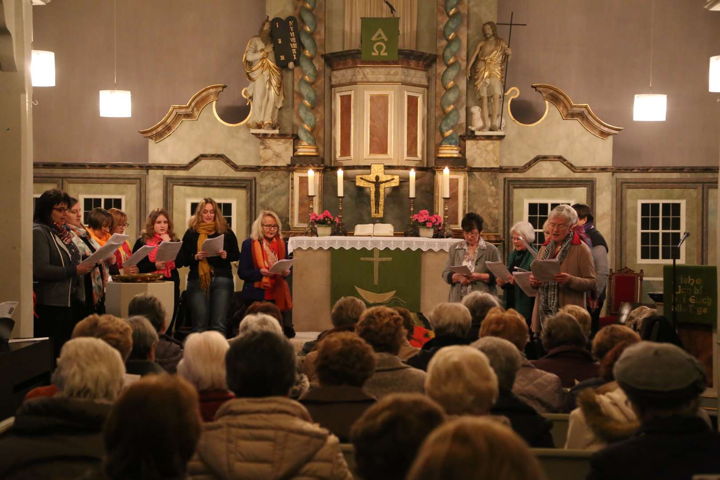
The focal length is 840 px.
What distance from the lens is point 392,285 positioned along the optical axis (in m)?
10.6

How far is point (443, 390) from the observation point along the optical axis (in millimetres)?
2658

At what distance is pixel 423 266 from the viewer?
10570 mm

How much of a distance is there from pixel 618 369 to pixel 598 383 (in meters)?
1.27

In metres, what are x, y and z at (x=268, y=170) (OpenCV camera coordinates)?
(-1.41, -1.08, 12.85)

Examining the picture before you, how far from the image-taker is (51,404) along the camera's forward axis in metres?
2.54

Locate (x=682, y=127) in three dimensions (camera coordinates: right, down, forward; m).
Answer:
(5.40, -1.88, 13.99)

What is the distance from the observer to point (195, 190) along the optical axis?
13039 mm

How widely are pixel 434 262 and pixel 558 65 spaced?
5.39 m

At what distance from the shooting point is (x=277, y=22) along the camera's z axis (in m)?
12.7

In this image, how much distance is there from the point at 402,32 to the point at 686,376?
11245 millimetres

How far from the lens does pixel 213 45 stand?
46.7 feet

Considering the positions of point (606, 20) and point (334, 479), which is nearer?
point (334, 479)

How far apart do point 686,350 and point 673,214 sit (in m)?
7.17

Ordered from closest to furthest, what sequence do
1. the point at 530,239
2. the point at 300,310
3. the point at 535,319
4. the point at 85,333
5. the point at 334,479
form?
the point at 334,479 < the point at 85,333 < the point at 535,319 < the point at 530,239 < the point at 300,310

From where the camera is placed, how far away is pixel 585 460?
2740 millimetres

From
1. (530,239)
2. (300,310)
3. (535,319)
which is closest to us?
(535,319)

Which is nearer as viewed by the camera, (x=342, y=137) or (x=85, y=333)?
(x=85, y=333)

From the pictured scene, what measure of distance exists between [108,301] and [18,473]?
4369 millimetres

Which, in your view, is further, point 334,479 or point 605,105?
point 605,105

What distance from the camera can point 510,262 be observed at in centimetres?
786

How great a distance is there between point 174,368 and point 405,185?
8.70 m

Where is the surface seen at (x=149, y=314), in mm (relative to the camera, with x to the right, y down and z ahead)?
(-1227, 436, 4859)
